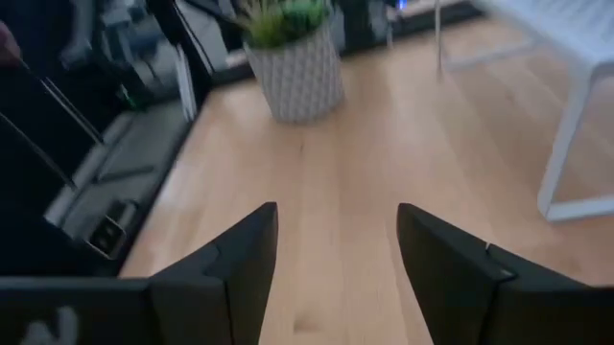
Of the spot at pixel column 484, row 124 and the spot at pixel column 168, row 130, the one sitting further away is the spot at pixel column 168, row 130.
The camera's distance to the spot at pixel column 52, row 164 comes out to 2.380 m.
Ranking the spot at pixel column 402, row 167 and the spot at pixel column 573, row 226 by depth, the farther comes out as the spot at pixel column 402, row 167.
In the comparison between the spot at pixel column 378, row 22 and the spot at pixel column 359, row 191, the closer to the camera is the spot at pixel column 359, row 191.
